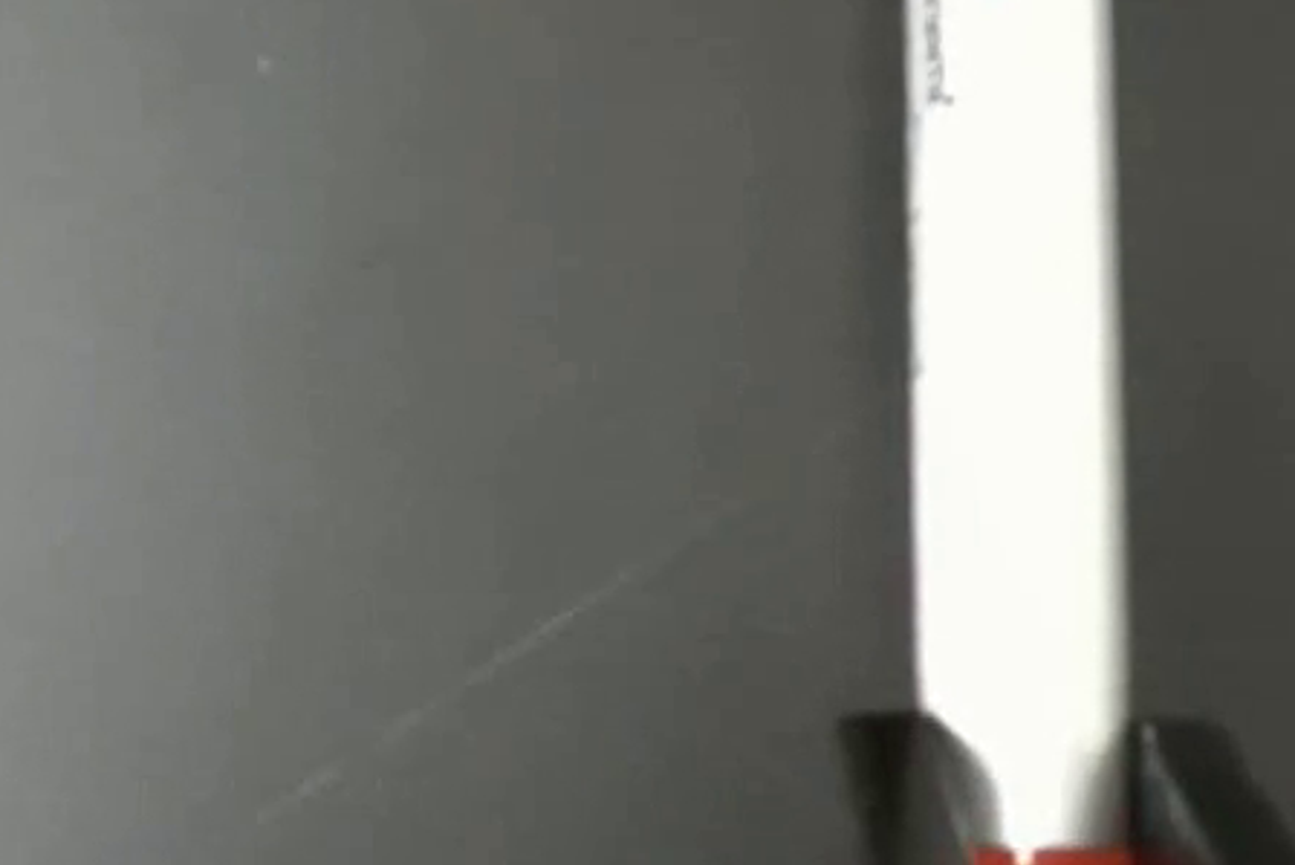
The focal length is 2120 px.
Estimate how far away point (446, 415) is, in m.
0.203
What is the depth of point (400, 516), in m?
0.204
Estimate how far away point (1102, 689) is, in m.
0.173
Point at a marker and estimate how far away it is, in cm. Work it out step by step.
Location: (1056, 678)
Edges: (913, 277), (1115, 275)
Size in the image = √((1115 - 913)² + (277 - 275)²) = 202 px
True size ≈ 1.7 cm
Distance from the camera = focal length · true size / size in the image = 2120 · 1.7 / 202 = 17.8 cm
